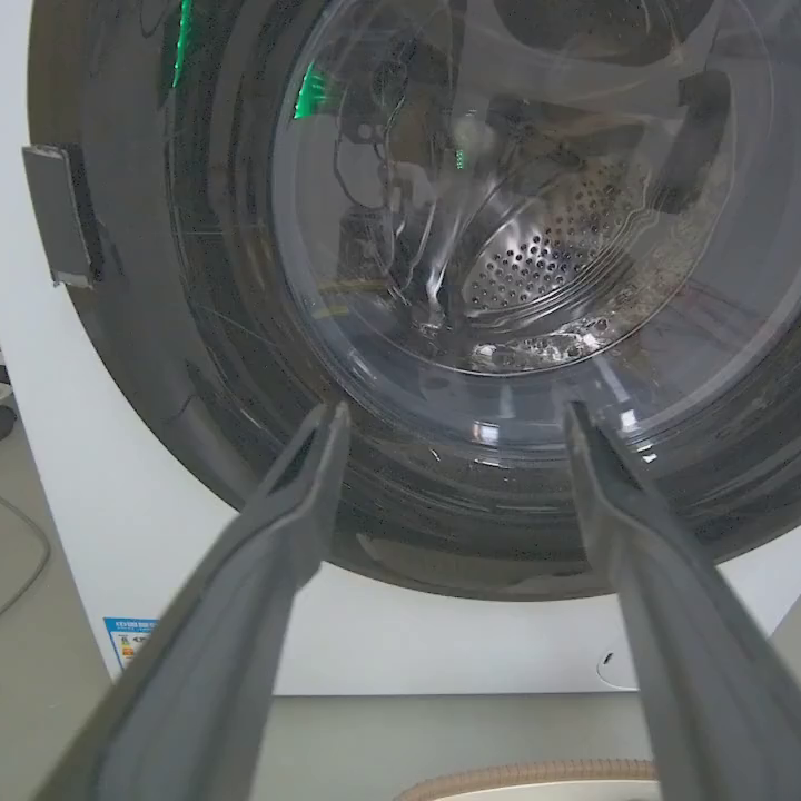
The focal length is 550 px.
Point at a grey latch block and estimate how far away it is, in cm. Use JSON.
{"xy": [57, 216], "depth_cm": 23.3}
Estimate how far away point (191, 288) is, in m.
0.270
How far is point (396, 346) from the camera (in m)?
0.360
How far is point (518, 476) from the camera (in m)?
0.364
